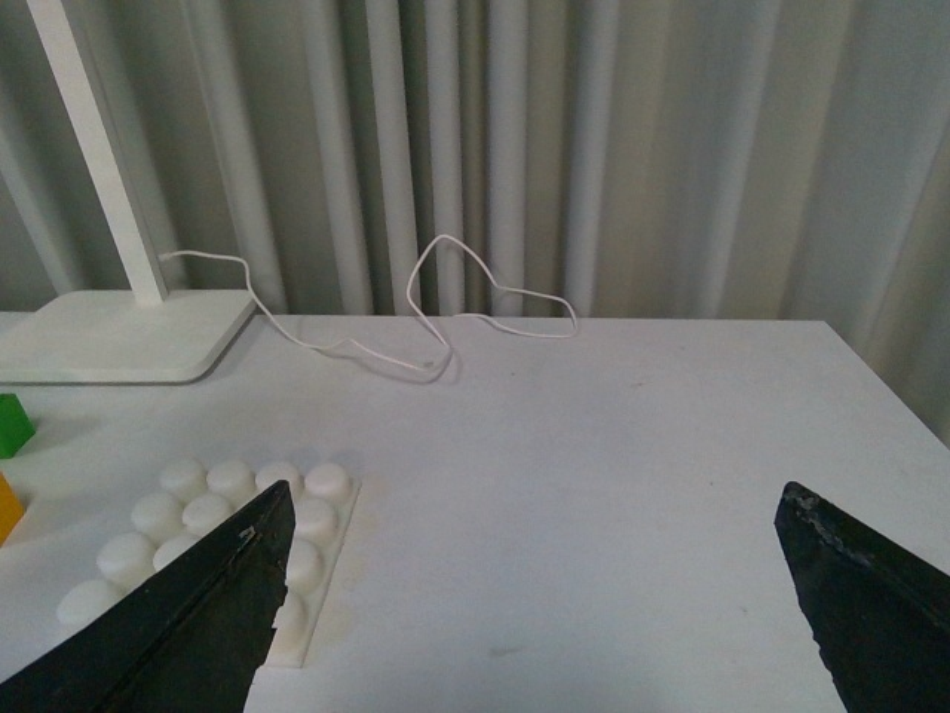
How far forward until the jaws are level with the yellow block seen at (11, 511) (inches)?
7.4 inches

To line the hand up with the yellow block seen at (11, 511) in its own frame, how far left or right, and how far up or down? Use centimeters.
left 29.3 centimeters, down 18.8 centimeters

